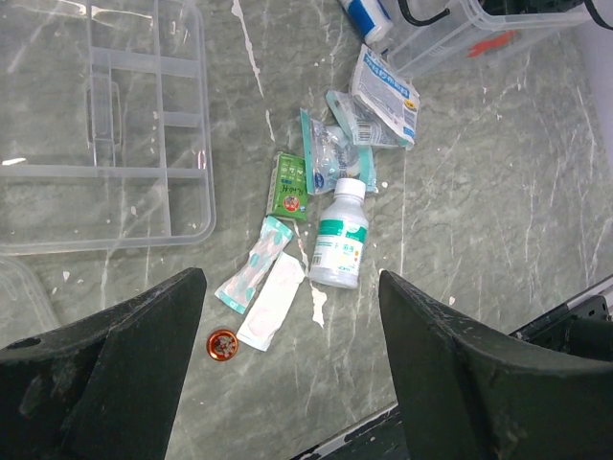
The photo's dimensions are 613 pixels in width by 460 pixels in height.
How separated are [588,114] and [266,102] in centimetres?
57.1

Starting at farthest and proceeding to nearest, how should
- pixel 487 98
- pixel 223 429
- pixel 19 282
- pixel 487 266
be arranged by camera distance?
pixel 487 98
pixel 487 266
pixel 223 429
pixel 19 282

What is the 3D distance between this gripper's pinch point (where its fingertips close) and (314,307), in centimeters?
21.9

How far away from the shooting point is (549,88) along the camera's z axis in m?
0.57

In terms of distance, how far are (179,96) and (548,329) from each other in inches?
21.13

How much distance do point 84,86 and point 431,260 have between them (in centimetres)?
37.8

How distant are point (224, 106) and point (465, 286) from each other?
34.1 centimetres

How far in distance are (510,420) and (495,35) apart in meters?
0.43

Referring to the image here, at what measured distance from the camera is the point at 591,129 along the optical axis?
2.015 feet

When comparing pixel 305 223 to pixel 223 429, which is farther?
pixel 305 223

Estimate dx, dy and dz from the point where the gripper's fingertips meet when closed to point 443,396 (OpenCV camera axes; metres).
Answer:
(0.029, 0.017, -0.069)

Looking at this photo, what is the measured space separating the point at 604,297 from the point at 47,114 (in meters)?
0.74

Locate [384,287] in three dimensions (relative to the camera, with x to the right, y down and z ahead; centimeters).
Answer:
(2.9, 2.0, 14.0)

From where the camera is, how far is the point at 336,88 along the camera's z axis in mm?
397

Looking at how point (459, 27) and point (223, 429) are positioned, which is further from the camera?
point (459, 27)

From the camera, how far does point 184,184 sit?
318mm

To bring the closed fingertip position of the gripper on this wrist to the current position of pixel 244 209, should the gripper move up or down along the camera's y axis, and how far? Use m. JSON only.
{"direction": "up", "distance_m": 0.040}

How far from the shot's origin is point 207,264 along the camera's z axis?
321 mm

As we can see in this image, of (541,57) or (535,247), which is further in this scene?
(541,57)

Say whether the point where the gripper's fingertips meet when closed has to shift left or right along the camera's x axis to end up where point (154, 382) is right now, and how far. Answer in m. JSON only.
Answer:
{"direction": "left", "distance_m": 0.043}

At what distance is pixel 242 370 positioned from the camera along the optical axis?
0.33 metres

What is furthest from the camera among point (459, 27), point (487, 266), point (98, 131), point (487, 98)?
point (487, 98)

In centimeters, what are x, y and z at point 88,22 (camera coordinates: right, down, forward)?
(-17.3, -16.8, 29.6)

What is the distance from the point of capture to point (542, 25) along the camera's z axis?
0.38 m

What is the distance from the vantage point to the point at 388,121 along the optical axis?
0.36 m

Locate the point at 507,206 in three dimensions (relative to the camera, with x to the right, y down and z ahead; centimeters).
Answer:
(27.0, -3.5, 49.9)

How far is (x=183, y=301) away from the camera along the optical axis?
12.5 centimetres
